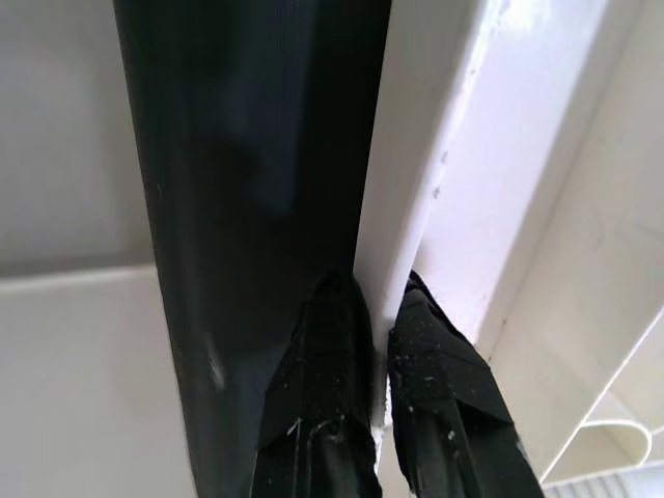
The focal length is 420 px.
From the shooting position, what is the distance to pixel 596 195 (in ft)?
0.452

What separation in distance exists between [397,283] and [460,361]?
16 mm

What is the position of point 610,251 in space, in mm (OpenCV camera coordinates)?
(89, 3, 135)

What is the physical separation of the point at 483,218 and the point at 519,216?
14mm

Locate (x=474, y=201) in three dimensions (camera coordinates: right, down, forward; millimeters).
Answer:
(46, -14, 138)

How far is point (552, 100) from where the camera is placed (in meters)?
0.127

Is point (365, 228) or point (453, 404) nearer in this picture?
point (453, 404)

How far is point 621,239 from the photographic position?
132mm

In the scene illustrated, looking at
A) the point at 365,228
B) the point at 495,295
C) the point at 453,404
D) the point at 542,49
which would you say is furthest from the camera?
the point at 495,295

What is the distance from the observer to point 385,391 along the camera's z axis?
3.12 inches

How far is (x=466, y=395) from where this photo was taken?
0.204 feet

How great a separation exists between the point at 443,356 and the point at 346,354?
15mm

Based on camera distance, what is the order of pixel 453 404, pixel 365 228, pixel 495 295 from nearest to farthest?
pixel 453 404
pixel 365 228
pixel 495 295

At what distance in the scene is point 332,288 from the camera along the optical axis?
3.17 inches

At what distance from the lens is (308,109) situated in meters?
0.088

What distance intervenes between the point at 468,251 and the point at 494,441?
0.313 ft

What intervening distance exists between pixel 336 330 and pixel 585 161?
115 mm

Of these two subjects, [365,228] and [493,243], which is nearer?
[365,228]

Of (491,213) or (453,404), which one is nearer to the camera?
(453,404)

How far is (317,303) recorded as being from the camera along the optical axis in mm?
77

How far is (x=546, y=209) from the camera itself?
14.9 cm

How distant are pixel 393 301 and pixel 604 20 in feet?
0.366

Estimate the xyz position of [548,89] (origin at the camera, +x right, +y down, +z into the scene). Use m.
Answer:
(0.064, -0.046, 0.124)
